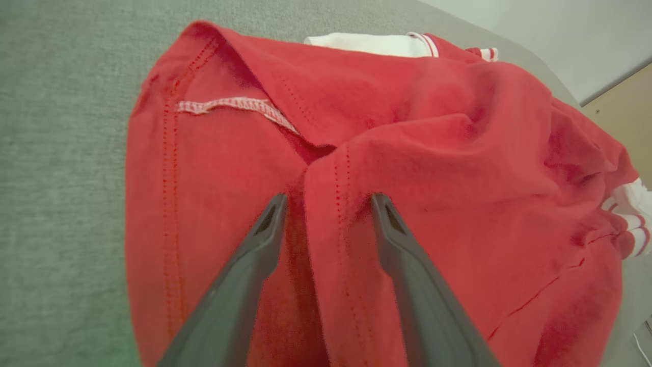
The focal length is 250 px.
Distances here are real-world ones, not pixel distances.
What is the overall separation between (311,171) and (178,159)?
0.183 feet

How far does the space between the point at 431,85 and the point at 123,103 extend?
0.159 metres

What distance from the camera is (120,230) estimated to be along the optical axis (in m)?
0.087

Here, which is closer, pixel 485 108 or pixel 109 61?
pixel 109 61

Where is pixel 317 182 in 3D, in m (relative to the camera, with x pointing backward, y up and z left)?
(-0.105, 0.005, 0.004)

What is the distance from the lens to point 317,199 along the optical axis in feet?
0.342

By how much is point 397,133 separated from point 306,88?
53 mm

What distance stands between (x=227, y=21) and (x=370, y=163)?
12.5 cm

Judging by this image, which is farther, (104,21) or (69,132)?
(104,21)

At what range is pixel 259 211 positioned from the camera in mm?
107

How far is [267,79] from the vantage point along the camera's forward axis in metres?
0.121

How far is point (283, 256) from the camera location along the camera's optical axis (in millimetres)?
104

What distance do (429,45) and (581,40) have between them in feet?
2.787

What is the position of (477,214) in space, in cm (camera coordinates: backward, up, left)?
(-13.4, -1.1, -8.4)

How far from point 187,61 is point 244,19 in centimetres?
6.2

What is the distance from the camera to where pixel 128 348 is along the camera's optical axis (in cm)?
7.9

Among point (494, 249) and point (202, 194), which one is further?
point (494, 249)

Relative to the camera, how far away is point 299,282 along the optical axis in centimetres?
10.3

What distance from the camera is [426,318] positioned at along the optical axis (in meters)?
0.061

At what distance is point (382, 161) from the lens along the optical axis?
11.0 centimetres

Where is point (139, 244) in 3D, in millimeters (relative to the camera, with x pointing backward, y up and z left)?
(-86, -18, 67)
